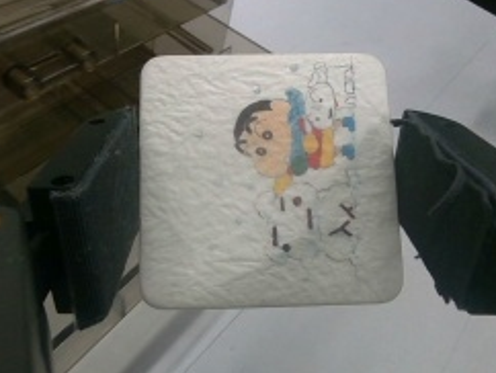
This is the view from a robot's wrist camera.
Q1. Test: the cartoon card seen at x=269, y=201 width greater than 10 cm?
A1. nope

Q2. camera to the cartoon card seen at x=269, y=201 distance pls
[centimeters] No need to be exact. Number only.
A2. 11

